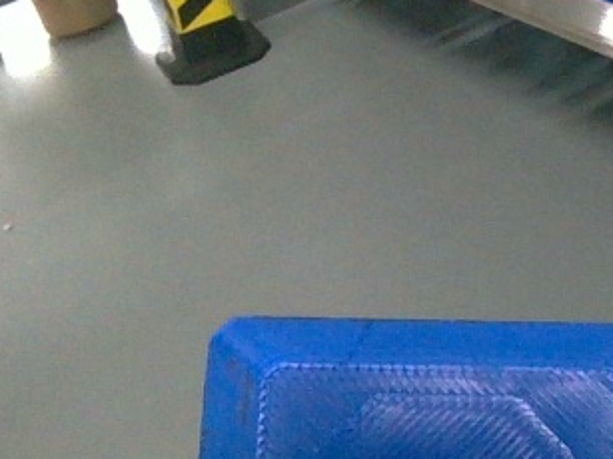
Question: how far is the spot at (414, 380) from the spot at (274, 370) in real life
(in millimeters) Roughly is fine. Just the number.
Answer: 12

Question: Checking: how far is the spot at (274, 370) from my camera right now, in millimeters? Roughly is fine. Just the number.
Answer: 72

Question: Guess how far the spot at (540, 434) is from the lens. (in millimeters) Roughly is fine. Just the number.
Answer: 67

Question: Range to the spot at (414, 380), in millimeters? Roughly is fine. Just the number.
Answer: 69

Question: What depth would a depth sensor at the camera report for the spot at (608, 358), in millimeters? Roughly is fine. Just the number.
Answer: 69

